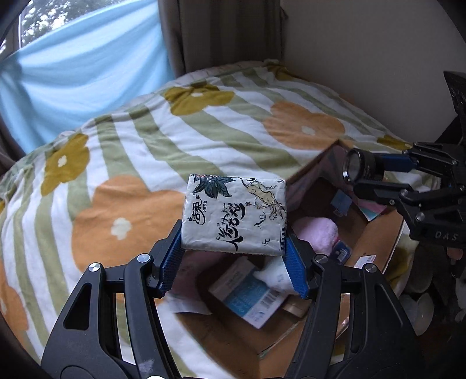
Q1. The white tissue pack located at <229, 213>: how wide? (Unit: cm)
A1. Approx. 6.1 cm

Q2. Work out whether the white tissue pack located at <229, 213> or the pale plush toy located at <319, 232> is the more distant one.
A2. The pale plush toy

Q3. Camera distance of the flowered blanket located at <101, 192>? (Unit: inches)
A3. Approx. 12.6 in

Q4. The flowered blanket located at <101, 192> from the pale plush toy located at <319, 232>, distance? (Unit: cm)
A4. Approx. 42.3 cm

